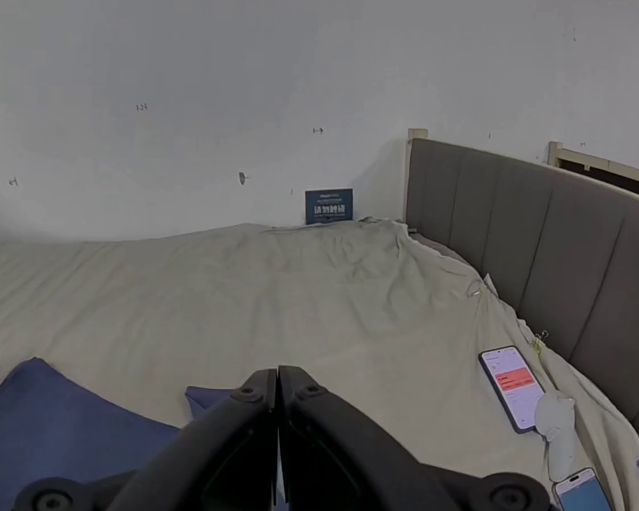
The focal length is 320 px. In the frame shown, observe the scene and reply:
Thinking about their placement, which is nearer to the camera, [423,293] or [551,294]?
[551,294]

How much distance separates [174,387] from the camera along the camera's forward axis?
1.442 ft

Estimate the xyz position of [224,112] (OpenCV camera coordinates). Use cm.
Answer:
(-31.1, -48.1, 97.3)

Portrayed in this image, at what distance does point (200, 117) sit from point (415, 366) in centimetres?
96.9

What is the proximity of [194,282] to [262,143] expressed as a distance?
0.557 m

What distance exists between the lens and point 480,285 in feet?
2.133

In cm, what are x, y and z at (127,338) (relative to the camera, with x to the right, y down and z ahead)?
(-35.9, 16.6, 52.5)

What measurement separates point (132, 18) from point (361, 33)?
2.658 ft

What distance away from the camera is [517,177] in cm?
55.7

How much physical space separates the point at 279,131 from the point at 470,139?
771mm

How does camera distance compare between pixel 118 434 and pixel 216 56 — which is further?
pixel 216 56

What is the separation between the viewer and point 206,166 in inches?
40.74

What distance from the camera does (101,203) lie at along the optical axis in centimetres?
100.1

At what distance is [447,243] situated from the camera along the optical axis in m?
0.844

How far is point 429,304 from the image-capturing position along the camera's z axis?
0.636 m

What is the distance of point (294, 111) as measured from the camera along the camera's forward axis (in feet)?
3.338

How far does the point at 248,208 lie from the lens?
112.3cm

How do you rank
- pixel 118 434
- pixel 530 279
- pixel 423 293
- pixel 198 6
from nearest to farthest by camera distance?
pixel 118 434, pixel 530 279, pixel 423 293, pixel 198 6

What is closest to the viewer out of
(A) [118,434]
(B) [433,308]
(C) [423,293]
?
(A) [118,434]

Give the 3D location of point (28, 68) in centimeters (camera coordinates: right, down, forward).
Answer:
(-108.2, -69.7, 71.8)

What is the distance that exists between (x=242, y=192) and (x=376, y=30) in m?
0.764

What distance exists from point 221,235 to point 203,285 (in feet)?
1.096

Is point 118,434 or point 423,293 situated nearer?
point 118,434
